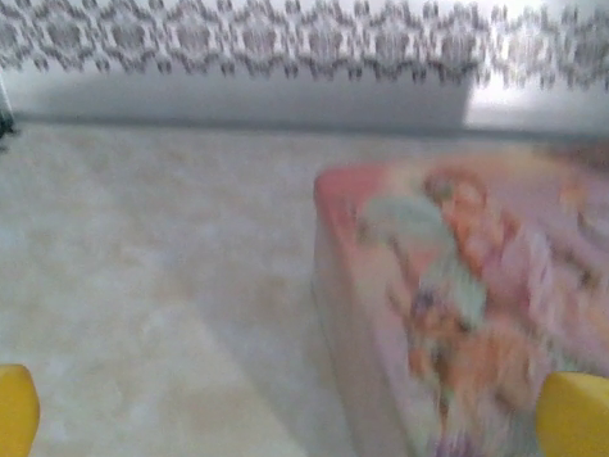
The 3D distance between the surface at (373, 361) and the surface at (257, 290) comes to 0.135 m.
The surface at (451, 80) sits 0.474 m from the camera.
The surface at (490, 31) has a depth from the camera of 0.445 m.
